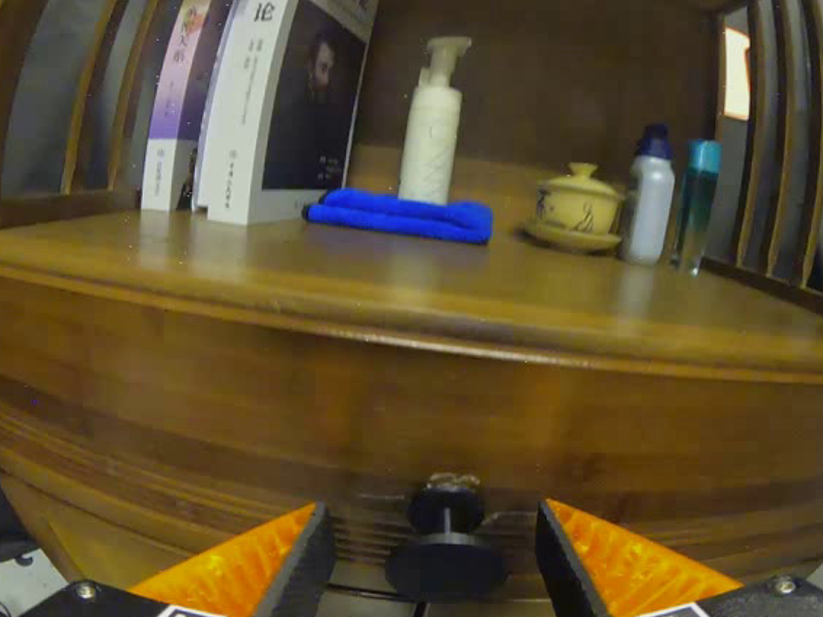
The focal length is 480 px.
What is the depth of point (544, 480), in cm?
15.0
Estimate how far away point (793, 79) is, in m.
0.267
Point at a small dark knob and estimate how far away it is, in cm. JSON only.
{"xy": [442, 568], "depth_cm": 12.4}
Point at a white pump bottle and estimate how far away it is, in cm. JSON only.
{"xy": [429, 146], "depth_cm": 35.6}
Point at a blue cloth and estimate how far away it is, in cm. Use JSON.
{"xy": [455, 221], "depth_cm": 33.1}
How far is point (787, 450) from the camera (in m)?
0.152
